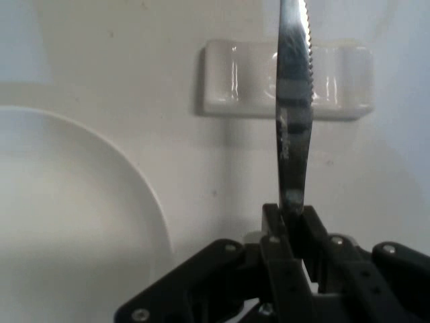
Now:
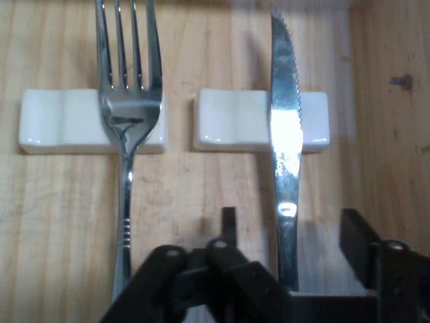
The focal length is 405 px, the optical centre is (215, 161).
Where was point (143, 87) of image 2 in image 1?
out of view
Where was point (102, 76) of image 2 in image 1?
out of view
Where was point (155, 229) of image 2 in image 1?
out of view
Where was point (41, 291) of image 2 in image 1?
out of view
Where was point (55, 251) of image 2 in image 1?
out of view
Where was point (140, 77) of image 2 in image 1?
out of view
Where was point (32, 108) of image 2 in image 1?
out of view
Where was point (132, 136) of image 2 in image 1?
out of view
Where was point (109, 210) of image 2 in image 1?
out of view
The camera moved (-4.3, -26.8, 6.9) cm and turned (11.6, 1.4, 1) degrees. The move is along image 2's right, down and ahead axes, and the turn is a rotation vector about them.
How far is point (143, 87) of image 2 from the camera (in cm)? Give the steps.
In image 1: out of view, so can't triangulate
Depth ≈ 21.4 cm
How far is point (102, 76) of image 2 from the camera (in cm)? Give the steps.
In image 1: out of view, so can't triangulate
Depth ≈ 21.2 cm
